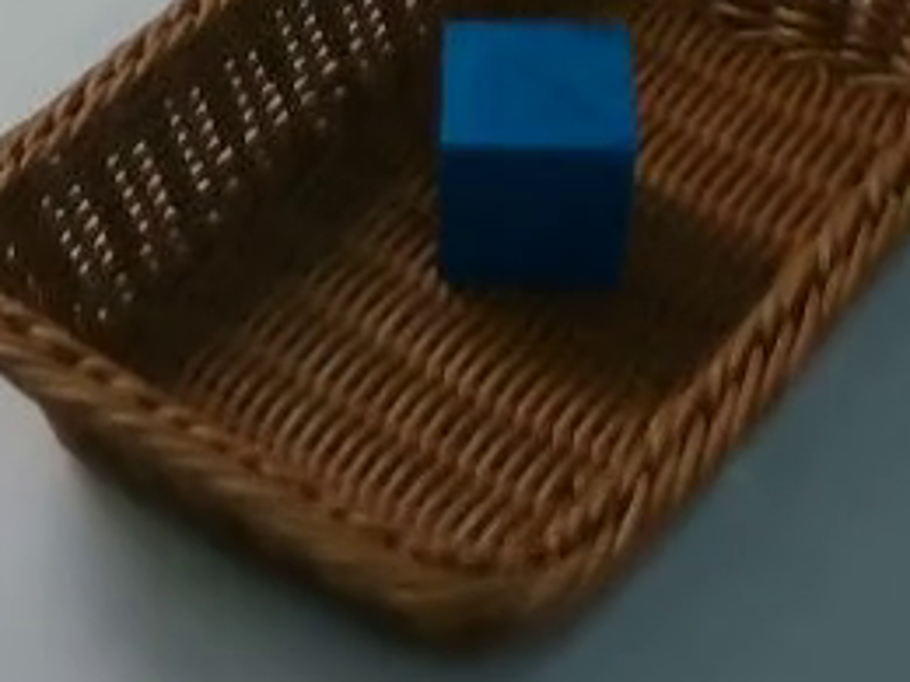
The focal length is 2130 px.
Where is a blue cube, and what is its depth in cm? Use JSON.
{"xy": [540, 92], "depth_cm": 54.2}
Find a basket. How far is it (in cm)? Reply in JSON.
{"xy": [190, 257], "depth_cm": 57.8}
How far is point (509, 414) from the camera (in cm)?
54.0
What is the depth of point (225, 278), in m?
0.577
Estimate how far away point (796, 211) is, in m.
0.586
